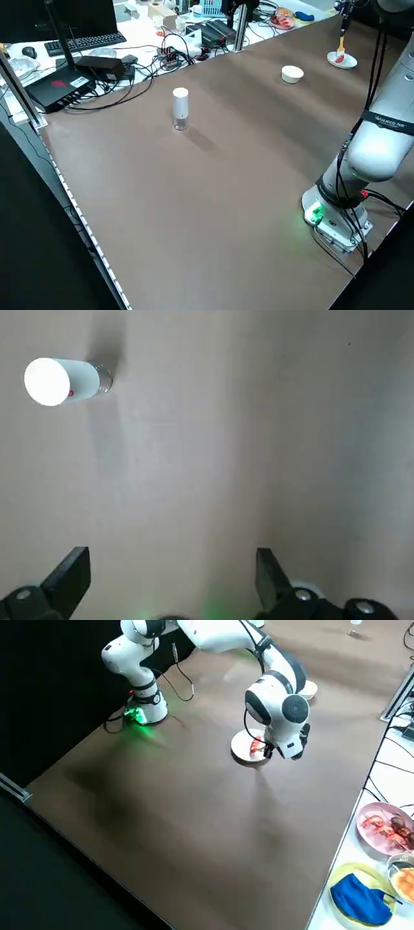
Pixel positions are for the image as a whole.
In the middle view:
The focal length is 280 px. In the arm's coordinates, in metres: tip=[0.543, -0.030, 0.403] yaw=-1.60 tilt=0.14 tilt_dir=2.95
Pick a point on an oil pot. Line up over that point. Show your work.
Oil pot: pixel (64, 382)
Going straight down, the gripper lands at: (193, 431)
Gap right in the picture ≈ -0.158 m
Gap up in the picture ≈ 0.093 m
Picture right, in the arm's axes = (cos(yaw), sin(yaw)) = (cos(-1.60), sin(-1.60)) = (-0.029, -1.000)
Picture up, in the arm's axes = (-sin(yaw), cos(yaw)) = (1.000, -0.029)
Move = gap right · picture right + gap up · picture up = -0.158 · (-0.029, -1.000) + 0.093 · (1.000, -0.029) = (0.098, 0.155) m
New position = tip + move = (0.543, -0.030) + (0.098, 0.155) = (0.641, 0.125) m
Length of the move = √(0.098² + 0.155²) = 0.183 m
Lined up to begin with (within 0.02 m)? 0.183 ≥ 0.02, so no
